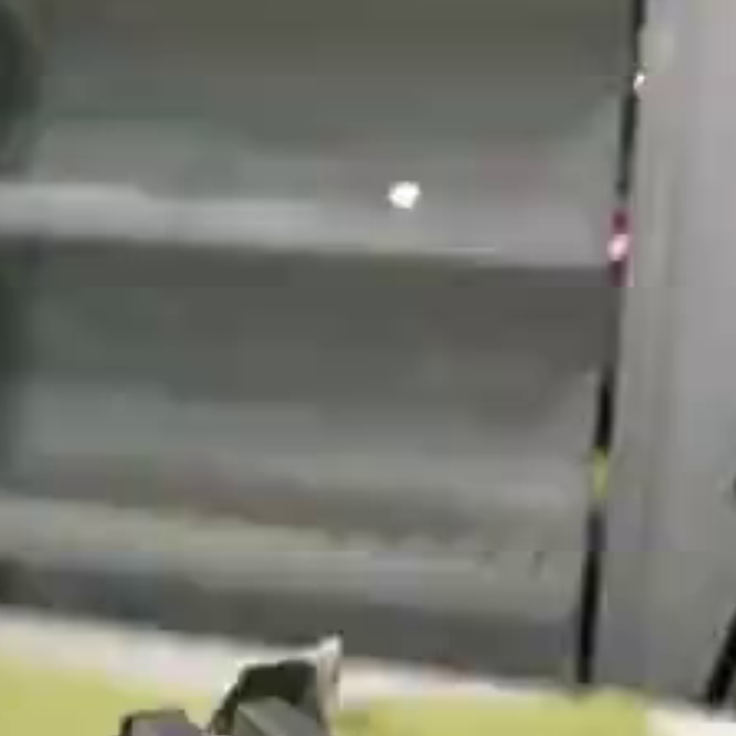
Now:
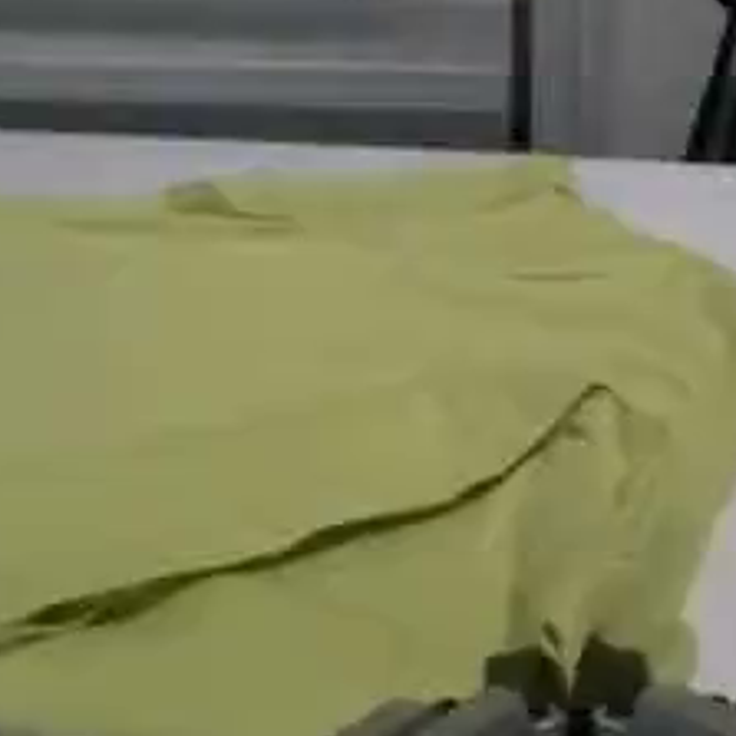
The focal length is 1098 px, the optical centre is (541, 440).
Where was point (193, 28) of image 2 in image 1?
[291, 517]
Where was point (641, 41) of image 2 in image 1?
[681, 551]
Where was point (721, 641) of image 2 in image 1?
out of view
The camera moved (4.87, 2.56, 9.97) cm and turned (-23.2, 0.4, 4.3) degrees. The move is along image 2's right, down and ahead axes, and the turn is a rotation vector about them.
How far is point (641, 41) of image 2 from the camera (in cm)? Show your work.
Match in image 1: (681, 551)
Lens distortion: small
With the camera's turn undone = (681, 551) rotated by (23.2, -0.4, -4.3) degrees = (670, 85)
Shift in y = 85 - 41 = 44 px
Pixels from centre = 85 - 440 = -355 px
Depth = (focal length * move down - pixels from centre * move ahead) / shift = (1098 * 2.56 - (-355) * 9.97) / 44 = (2810.88 - (-3539.35)) / 44 = 6350.23 / 44 = 144.3 cm
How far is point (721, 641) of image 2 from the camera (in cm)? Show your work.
Match in image 1: out of view, so can't triangulate
Estimated depth: about 24.3 cm
